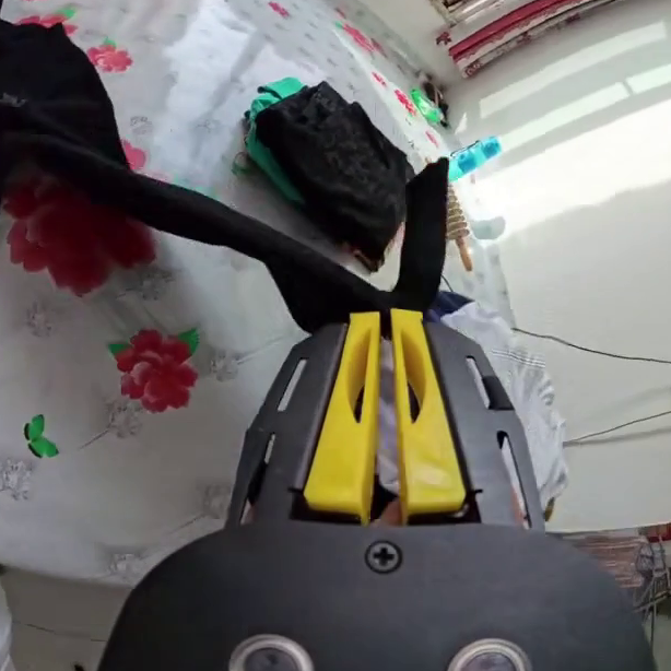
Depth of the spot at (x=188, y=508) from the viewer? Measure in inches. -> Estimated at 11.1 inches.
What's the camera depth reading for the spot at (x=616, y=389)? Measure in inches. -> 24.5 inches or so.
Checking: how far is the spot at (x=188, y=508) from the spot at (x=613, y=228)? Measure in inches. -> Best guess: 48.5 inches.
What's the depth to the spot at (x=328, y=145)? Measure in inches. -> I'd say 16.8 inches.
At what distance from the camera does the spot at (x=388, y=201) appear? Measure in inches. -> The spot at (x=388, y=201) sits about 19.8 inches away.
